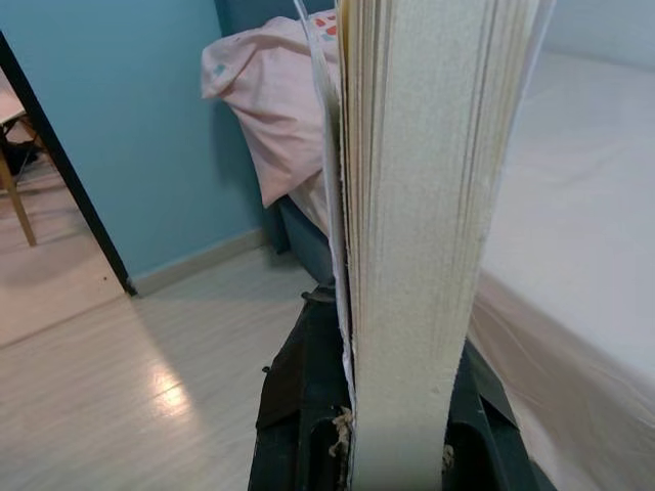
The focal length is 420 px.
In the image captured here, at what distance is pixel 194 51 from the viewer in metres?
0.944

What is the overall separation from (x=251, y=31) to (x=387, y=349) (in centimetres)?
87.9

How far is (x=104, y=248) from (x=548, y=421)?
104.3 cm

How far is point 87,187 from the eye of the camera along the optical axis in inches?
38.59

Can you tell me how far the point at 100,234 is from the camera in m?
1.057

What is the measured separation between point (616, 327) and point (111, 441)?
0.924 metres

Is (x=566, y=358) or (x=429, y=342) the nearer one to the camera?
(x=429, y=342)

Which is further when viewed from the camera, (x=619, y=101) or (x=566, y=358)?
(x=619, y=101)

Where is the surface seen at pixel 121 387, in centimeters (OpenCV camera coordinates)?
(-47.9, 34.3, 96.5)

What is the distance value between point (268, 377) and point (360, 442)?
20mm

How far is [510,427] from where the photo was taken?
6.8 cm

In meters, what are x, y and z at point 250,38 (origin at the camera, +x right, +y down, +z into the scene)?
(-0.151, -0.389, 0.811)

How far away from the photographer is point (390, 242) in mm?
57

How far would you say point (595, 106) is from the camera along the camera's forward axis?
33.68 inches

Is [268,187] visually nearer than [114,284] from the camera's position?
Yes

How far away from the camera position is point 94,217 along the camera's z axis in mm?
1025

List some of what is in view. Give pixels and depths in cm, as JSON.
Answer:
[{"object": "page block", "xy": [419, 234], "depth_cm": 5.7}]

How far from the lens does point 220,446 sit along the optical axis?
2.750 ft
